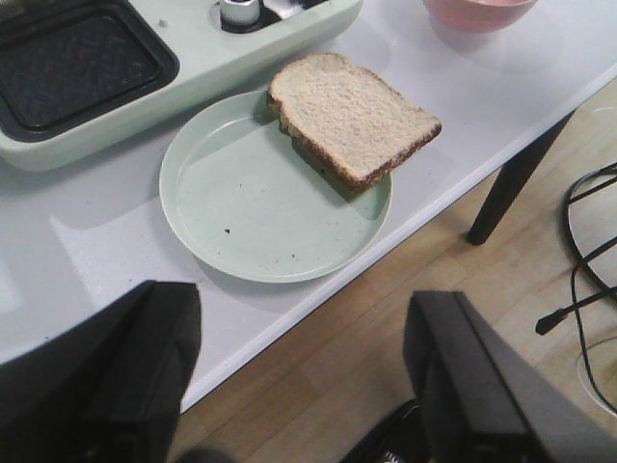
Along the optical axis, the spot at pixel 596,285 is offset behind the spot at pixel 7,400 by 119.7cm.
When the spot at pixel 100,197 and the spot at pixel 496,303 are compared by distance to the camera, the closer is the spot at pixel 100,197.
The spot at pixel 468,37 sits 52.4cm from the camera.
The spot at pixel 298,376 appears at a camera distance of 109.5cm.
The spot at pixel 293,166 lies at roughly 41.1cm from the camera.
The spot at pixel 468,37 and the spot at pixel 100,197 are 41.2cm apart.
